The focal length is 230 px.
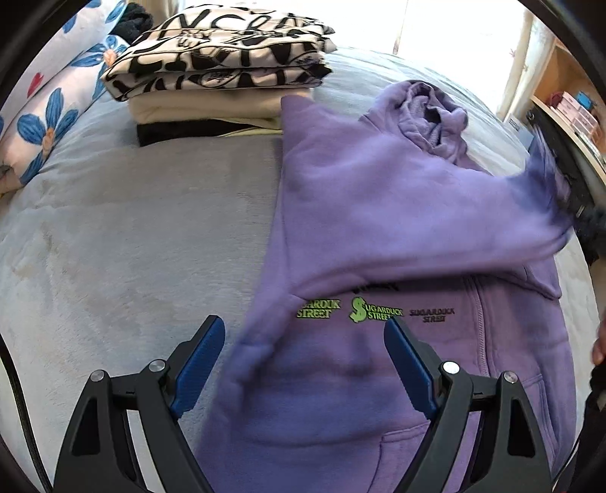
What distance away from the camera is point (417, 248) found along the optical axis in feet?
0.500

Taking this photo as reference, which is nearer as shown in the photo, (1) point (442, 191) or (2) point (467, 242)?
(2) point (467, 242)

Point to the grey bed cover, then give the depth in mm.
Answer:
(132, 228), 183 mm

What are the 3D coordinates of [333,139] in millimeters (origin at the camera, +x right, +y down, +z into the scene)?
(30, -113, 202)

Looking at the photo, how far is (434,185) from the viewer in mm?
180

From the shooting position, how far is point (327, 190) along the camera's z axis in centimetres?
17.6

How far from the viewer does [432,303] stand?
6.75 inches

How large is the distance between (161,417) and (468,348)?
0.214 m

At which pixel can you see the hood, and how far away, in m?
(432, 110), 0.331 m

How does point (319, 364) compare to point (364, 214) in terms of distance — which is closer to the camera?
point (319, 364)

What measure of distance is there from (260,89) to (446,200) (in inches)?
9.51

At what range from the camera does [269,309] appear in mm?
143

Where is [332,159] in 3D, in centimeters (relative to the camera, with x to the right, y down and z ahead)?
(2.7, -8.8, 19.4)

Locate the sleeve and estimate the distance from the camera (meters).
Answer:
[435, 228], 0.160 meters

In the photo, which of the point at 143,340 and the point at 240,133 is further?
the point at 240,133

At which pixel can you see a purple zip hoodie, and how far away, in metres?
(341,364), 0.137 metres

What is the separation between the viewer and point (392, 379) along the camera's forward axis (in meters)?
0.135

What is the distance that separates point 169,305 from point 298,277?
0.100 metres

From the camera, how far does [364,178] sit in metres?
0.180

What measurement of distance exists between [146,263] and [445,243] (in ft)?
0.794

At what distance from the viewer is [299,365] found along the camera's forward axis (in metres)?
0.134
